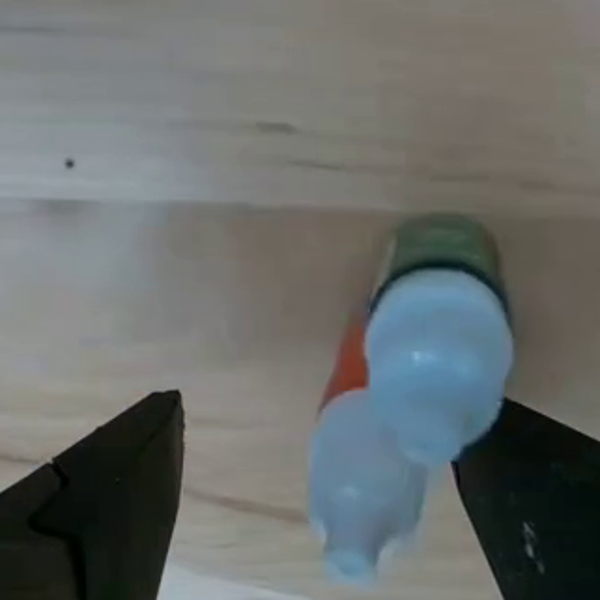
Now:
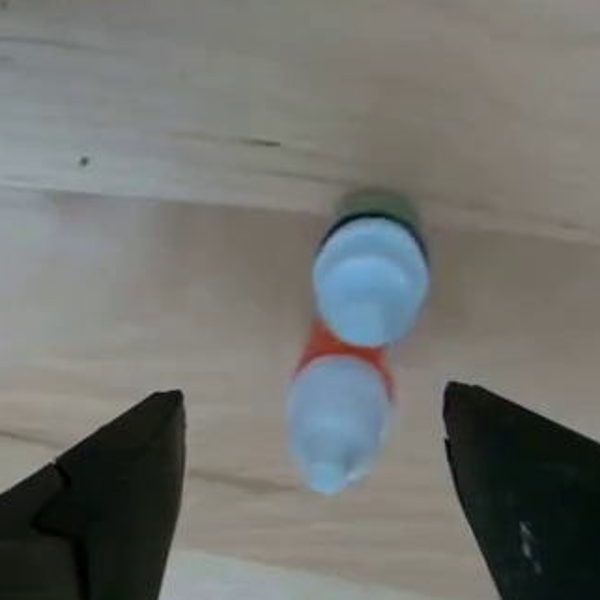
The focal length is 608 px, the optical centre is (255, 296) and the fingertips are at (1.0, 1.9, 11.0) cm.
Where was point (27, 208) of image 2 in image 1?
[16, 220]
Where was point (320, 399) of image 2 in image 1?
[343, 462]
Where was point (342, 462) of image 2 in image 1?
[370, 548]
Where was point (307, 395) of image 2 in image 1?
[330, 449]
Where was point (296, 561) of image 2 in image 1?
[345, 598]
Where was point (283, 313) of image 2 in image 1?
[316, 329]
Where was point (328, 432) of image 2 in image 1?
[351, 504]
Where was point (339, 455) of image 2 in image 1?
[366, 538]
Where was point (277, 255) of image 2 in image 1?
[309, 262]
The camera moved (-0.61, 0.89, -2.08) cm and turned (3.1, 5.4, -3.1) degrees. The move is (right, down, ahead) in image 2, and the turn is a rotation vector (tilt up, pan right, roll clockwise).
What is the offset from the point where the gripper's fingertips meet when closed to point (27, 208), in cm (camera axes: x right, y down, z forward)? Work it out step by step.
Match in image 1: (16, 220)
Lens distortion: small
Corrected for the turn = (16, 220) rotated by (-3.1, -5.4, 3.1) degrees = (-47, 236)
Disparity in x = -47 - 27 = -74 px
Pixels from centre = -47 - 255 = -302 px
Depth = (focal length * move right - pixels from centre * move ahead) / disparity = (608 * (-0.61) - (-302) * (-2.08)) / (-74) = (-370.88 - 628.16) / (-74) = -999.04 / (-74) = 13.5 cm
Right of the camera = (x - centre x) * depth / focal length = (27 - 255) * 13.5 / 608 = -5.1 cm
Down from the camera = (y - centre y) * depth / focal length = (208 - 296) * 13.5 / 608 = -2.0 cm
From the fingertips = (right, down, depth) - fingertips = (-5.1, -2.0, 13.5) - (1.0, 1.9, 11.0) = (-6.1, -3.9, 2.5) cm
Would closing now pinch that exact spot? no
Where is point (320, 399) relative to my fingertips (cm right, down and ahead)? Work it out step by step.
Match in image 1: (343, 462)
Lens distortion: small
Corrected for the turn = (343, 462) rotated by (-3.1, -5.4, 3.1) degrees = (276, 499)
Disparity in y = 499 - 399 = 100 px
Pixels from centre = 499 - 296 = 203 px
Depth = (focal length * move down - pixels from centre * move ahead) / disparity = (608 * 0.89 - 203 * (-2.08)) / 100 = (541.12 - (-422.24)) / 100 = 963.36 / 100 = 9.6 cm
Right of the camera = (x - centre x) * depth / focal length = (320 - 255) * 9.6 / 608 = 1.0 cm
Down from the camera = (y - centre y) * depth / focal length = (399 - 296) * 9.6 / 608 = 1.6 cm
From the fingertips = (right, down, depth) - fingertips = (1.0, 1.6, 9.6) - (1.0, 1.9, 11.0) = (0.0, -0.3, -1.4) cm
Would closing now pinch that exact spot? yes
